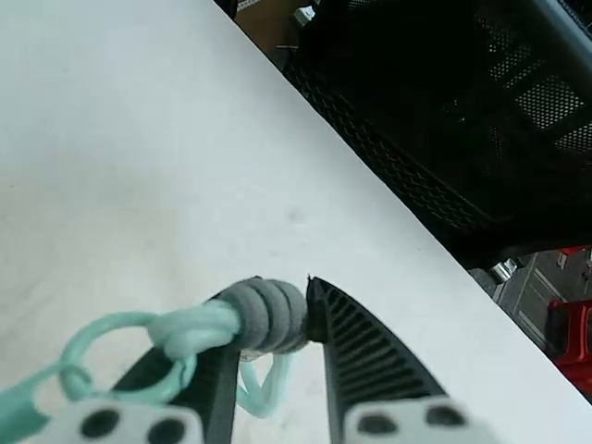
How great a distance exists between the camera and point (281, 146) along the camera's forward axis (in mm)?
346

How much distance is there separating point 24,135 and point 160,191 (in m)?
0.088

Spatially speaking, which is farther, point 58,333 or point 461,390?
point 461,390

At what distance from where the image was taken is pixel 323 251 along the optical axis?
328 mm

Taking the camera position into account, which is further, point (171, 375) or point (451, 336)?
point (451, 336)

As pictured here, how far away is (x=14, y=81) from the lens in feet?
0.893

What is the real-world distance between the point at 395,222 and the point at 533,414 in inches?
8.00

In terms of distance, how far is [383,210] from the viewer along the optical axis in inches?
14.52

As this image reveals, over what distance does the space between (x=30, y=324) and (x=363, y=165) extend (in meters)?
0.274

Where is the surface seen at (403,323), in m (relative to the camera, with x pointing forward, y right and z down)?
(0.336, 0.078, 0.081)

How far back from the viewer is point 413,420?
0.077 m

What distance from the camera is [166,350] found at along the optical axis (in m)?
0.098

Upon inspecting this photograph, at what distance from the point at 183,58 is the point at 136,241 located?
158 mm

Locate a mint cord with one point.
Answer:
(121, 338)

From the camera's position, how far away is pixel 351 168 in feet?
1.215

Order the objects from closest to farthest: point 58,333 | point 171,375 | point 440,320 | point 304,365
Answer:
point 171,375
point 58,333
point 304,365
point 440,320

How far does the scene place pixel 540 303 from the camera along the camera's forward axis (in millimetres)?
1470

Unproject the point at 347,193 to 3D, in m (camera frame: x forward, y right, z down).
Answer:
(0.358, 0.035, -0.025)
